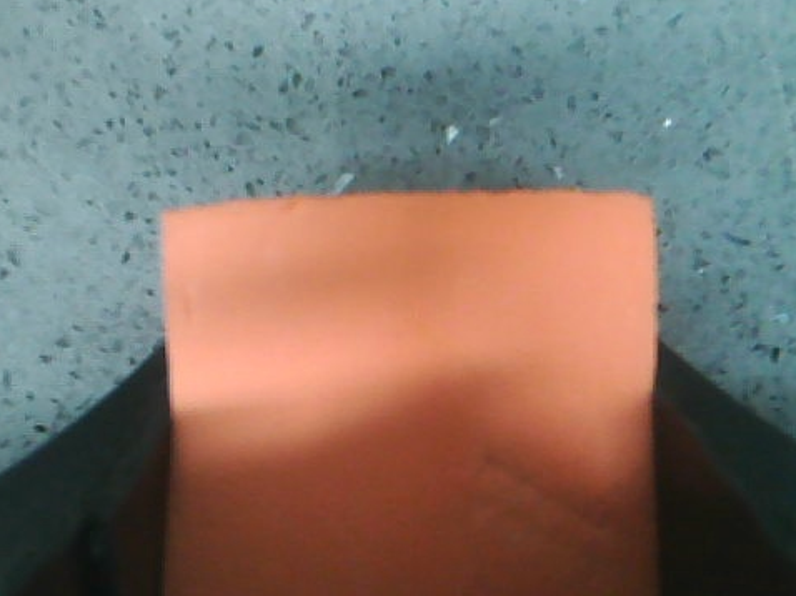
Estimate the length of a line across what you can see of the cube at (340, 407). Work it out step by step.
Real span ~ 5.4 cm
Edge pixels: (172, 407), (651, 407)
Span in the image = 651 - 172 = 479 px
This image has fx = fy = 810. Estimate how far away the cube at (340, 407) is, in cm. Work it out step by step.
Depth = focal length * real span / span in the image = 810 * 5.4 / 479 = 9.1 cm
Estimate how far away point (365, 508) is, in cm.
8.9
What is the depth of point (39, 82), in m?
0.161
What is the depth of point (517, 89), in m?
0.169
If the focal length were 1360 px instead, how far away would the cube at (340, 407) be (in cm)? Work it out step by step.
Depth = focal length * real span / span in the image = 1360 * 5.4 / 479 = 15.3 cm
